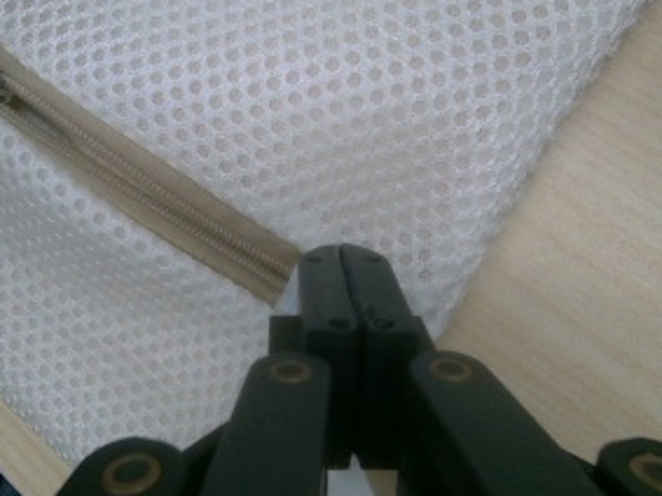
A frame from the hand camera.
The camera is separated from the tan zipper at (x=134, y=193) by 0.118 meters.
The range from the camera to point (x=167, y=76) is 0.119 meters.
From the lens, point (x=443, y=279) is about 0.110 meters away.
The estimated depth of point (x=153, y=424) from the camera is 0.102 meters.
